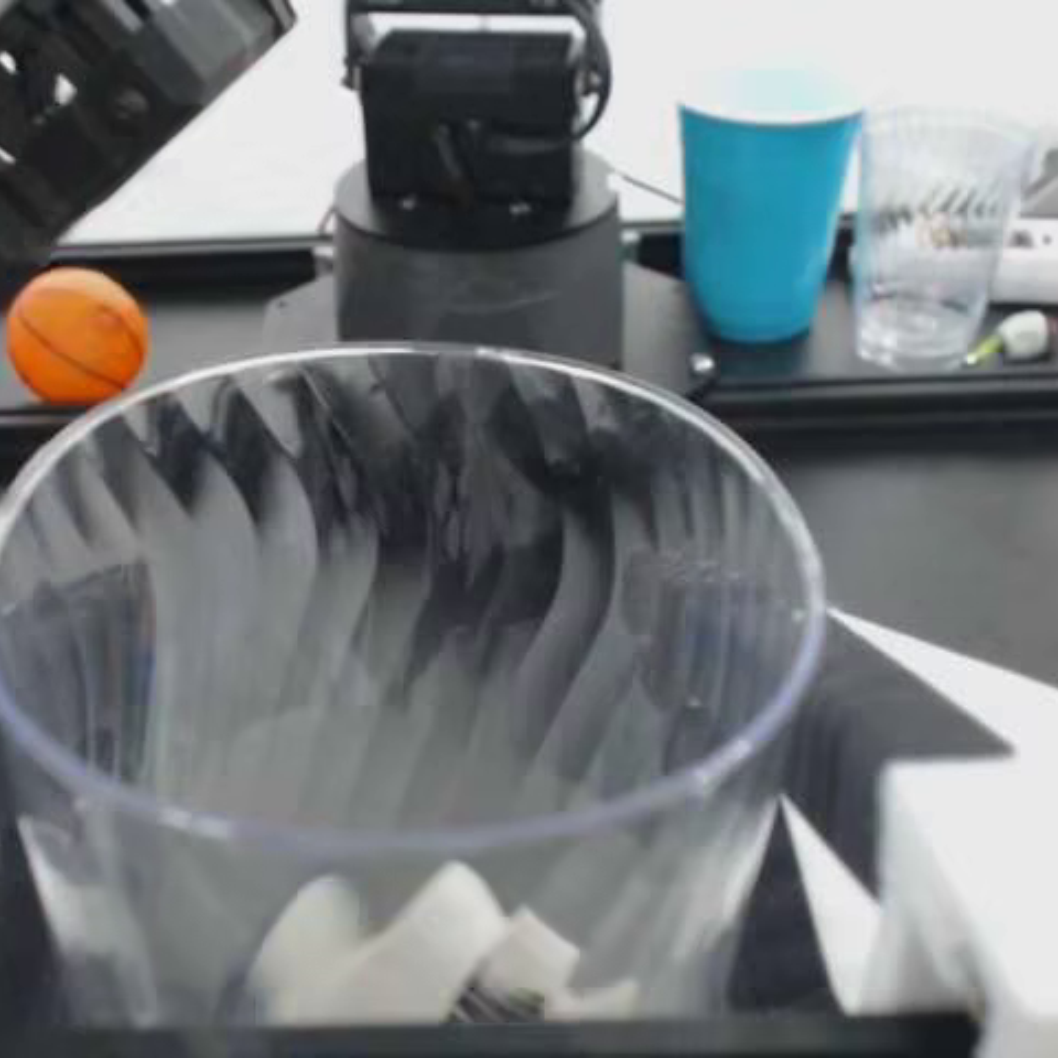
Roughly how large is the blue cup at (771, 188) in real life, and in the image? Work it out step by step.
Actual size ≈ 12.3 cm
Opposite edges: (771, 71), (771, 340)
Size in pixels = 340 - 71 = 269 px
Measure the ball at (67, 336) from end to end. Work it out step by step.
Actual size ≈ 6.1 cm
Opposite edges: (7, 336), (146, 336)
Size in pixels = 146 - 7 = 139 px
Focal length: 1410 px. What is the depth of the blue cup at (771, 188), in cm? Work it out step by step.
Distance from the camera = focal length × actual size / size in pixels = 1410 × 12.3 / 269 = 64.5 cm
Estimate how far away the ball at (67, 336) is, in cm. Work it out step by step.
Distance from the camera = focal length × actual size / size in pixels = 1410 × 6.1 / 139 = 61.9 cm
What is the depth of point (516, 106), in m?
0.537
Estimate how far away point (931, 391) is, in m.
0.597
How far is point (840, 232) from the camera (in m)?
0.743
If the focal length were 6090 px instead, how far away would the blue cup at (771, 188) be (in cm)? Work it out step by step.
Distance from the camera = focal length × actual size / size in pixels = 6090 × 12.3 / 269 = 278.5 cm
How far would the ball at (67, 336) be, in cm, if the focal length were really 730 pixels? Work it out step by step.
Distance from the camera = focal length × actual size / size in pixels = 730 × 6.1 / 139 = 32.0 cm
